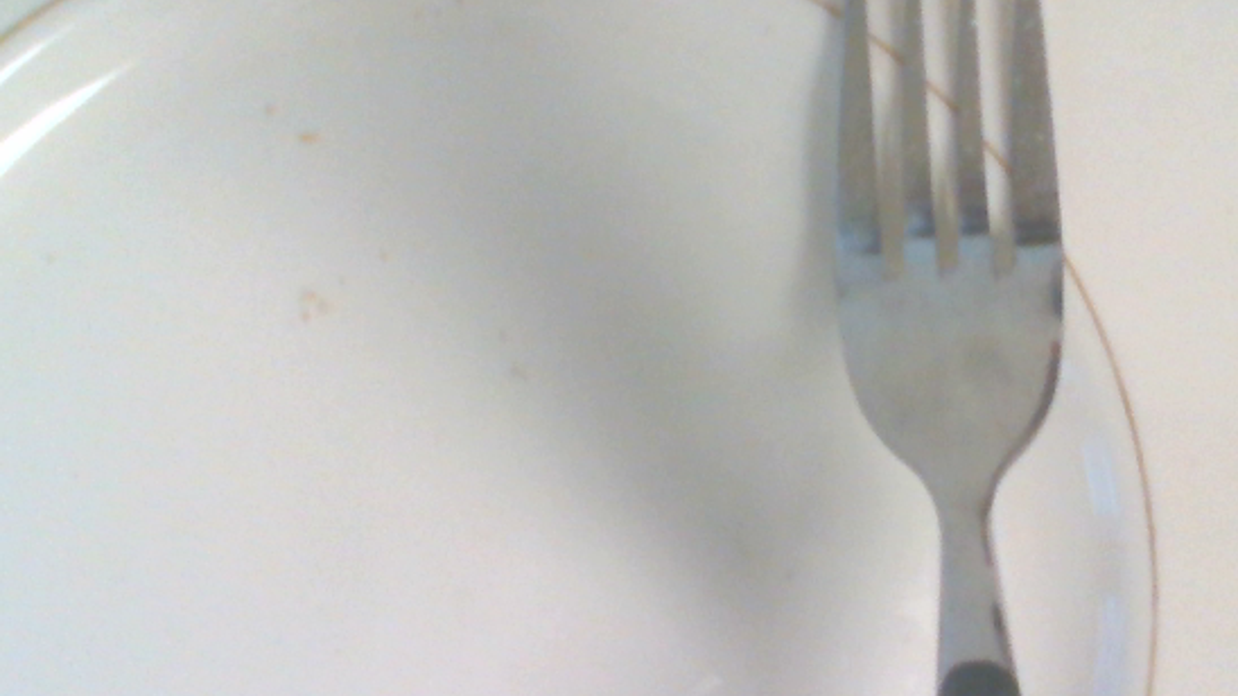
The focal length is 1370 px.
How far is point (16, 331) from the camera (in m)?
0.16
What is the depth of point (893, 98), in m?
0.17
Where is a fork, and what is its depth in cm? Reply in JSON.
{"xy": [952, 292], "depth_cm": 16.7}
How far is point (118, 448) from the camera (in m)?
0.16
